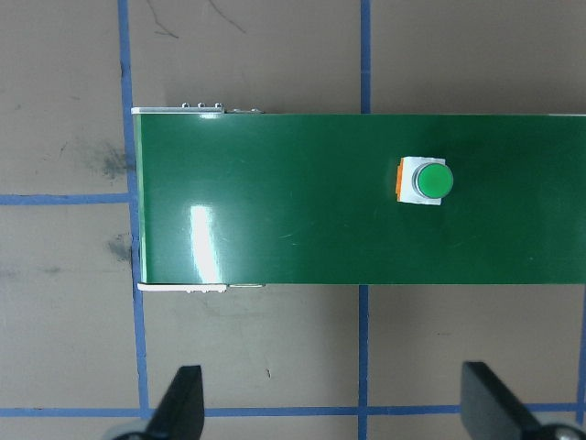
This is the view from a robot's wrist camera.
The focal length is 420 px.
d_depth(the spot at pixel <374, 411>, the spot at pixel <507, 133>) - 4 inches
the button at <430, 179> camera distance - 13 inches
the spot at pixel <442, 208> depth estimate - 15 inches
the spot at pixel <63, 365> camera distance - 18 inches
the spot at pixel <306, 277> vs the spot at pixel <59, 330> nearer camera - the spot at pixel <306, 277>
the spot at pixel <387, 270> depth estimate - 15 inches
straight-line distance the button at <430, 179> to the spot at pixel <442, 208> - 2 inches
